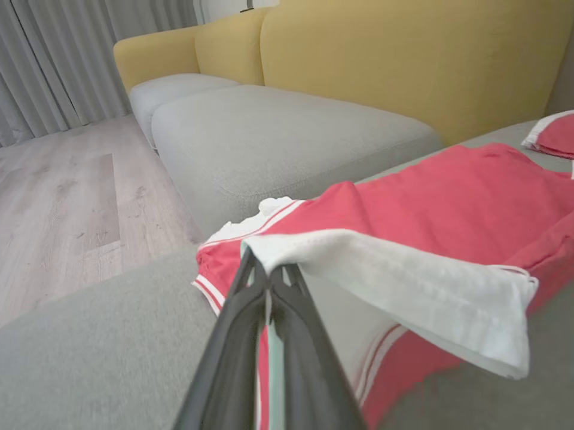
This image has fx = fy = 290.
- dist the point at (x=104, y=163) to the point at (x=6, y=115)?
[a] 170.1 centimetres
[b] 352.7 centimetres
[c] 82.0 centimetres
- a
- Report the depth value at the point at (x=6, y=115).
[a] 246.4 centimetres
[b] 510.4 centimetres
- a
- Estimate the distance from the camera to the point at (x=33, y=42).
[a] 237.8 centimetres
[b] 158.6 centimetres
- a
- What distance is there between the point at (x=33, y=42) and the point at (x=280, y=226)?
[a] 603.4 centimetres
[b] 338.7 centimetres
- b
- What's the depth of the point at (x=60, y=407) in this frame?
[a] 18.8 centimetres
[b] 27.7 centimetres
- a
